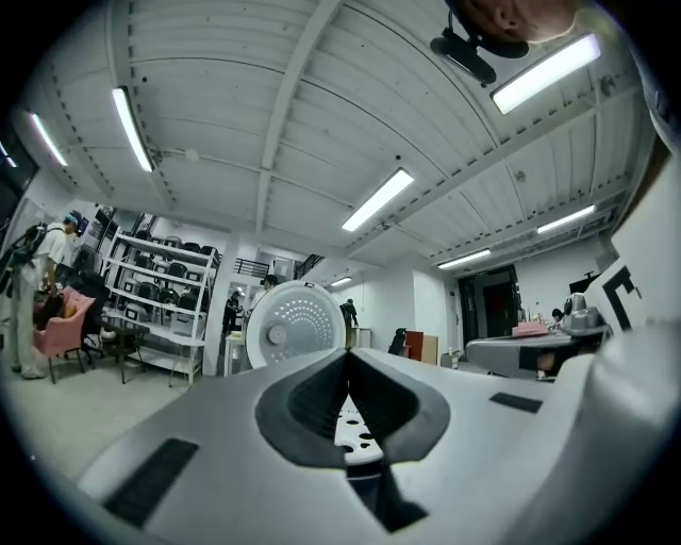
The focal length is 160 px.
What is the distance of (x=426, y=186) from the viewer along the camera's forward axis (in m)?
1.88

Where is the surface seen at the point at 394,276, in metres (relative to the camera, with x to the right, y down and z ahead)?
(1.242, 0.138, 3.945)

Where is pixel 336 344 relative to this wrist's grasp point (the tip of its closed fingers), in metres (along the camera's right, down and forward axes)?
(-0.031, 0.151, 0.310)

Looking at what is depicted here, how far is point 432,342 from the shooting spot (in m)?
2.97

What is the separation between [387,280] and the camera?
4084mm

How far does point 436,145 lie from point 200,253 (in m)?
3.51

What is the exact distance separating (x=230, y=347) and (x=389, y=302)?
3398 mm

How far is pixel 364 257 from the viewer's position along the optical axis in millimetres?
4105

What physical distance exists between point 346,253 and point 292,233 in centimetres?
132.5

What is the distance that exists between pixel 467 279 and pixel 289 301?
18.390 ft

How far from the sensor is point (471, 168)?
1390mm

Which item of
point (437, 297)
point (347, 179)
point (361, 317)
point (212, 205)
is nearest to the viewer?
point (347, 179)

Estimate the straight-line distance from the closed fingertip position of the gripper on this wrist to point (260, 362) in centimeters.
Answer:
26.1

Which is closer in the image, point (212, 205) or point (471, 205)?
point (471, 205)

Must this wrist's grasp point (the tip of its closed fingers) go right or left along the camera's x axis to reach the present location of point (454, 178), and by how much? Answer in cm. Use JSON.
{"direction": "right", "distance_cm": 135.6}

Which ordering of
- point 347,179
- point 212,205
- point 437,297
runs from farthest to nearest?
point 437,297, point 212,205, point 347,179

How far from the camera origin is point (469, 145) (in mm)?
1195

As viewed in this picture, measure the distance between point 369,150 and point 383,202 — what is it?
603 mm

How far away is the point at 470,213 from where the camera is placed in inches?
87.00

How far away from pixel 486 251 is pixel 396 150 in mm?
2599

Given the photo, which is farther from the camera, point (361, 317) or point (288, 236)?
point (361, 317)

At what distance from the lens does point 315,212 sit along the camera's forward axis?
2587 mm

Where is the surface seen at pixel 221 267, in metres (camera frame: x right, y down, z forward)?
(-2.170, -0.054, 2.416)

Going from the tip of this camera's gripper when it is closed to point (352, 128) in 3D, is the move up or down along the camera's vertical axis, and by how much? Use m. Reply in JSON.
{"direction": "up", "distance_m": 1.460}

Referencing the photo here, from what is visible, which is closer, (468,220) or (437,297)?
(468,220)

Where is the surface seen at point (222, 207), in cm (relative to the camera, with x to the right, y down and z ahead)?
(-220.6, -115.4, 237.1)

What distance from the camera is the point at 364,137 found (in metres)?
1.36
